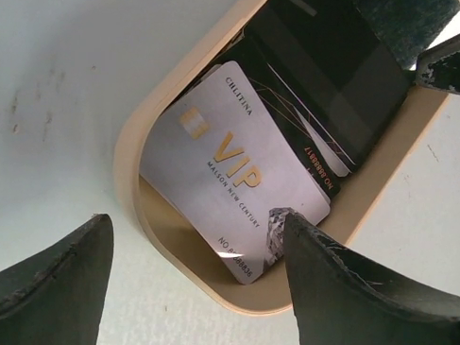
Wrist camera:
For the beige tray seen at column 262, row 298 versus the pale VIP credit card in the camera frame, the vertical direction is down.
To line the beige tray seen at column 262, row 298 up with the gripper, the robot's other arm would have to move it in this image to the left.
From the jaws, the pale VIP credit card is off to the right as seen in the photo.
